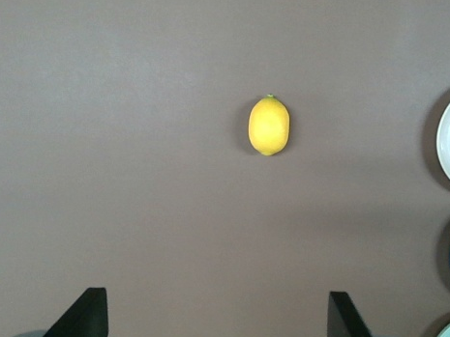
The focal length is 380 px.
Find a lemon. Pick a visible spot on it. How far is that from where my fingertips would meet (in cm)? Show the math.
Where the fingertips would meet: at (218, 309), depth ≈ 16.4 cm
Lemon: at (270, 120), depth ≈ 55.2 cm
Forward = object depth − fingertip depth = 55.2 − 16.4 = 38.8 cm
Right of the fingertips ≈ 5.2 cm
Down from the fingertips ≈ -13.3 cm
Straight-line distance = √(forward² + right² + down²) = √(38.8² + 5.2² + (-13.3)²) = 41.3 cm
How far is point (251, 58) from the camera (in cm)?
59.8
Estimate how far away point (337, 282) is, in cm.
64.6
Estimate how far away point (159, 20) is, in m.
0.591
